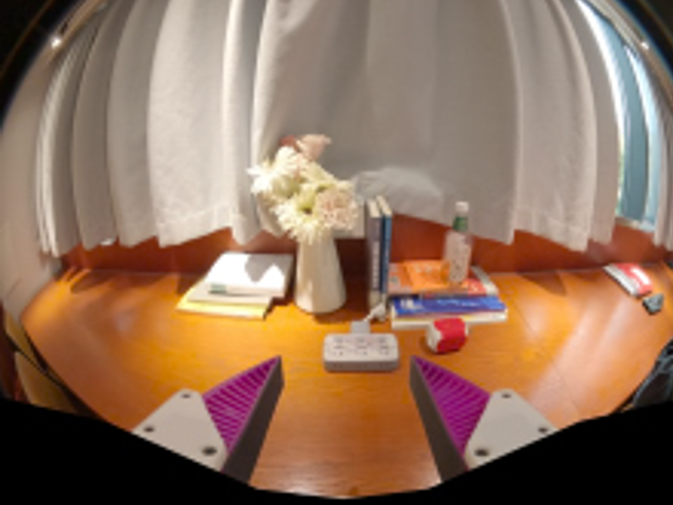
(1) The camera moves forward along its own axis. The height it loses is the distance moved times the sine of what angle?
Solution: 25°.
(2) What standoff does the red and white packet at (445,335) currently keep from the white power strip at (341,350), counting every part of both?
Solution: 7.0 cm.
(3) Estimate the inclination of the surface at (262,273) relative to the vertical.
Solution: 81°.
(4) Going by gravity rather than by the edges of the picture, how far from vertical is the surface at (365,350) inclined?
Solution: 89°.
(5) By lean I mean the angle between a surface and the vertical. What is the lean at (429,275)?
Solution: 89°.
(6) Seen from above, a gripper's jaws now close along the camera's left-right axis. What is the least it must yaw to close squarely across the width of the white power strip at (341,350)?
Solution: 85°.
